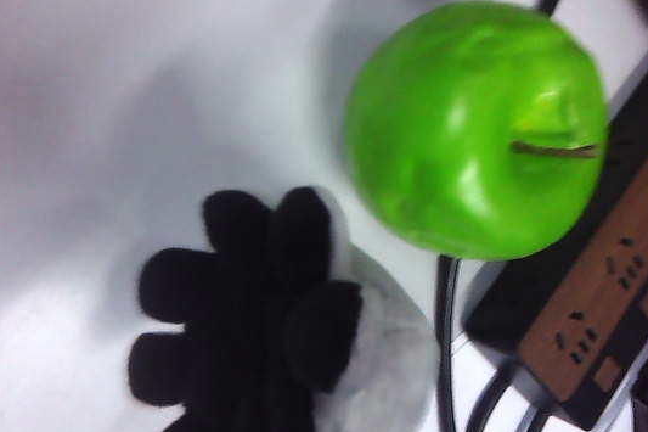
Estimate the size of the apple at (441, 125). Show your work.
True size ~ 7.8 cm
Edges: (345, 115), (604, 143)
Apparent size = sqrt((604 - 345)**2 + (143 - 115)**2) = 261 px
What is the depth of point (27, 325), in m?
0.158
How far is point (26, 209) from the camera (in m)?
0.152
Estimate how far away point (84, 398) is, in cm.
17.1
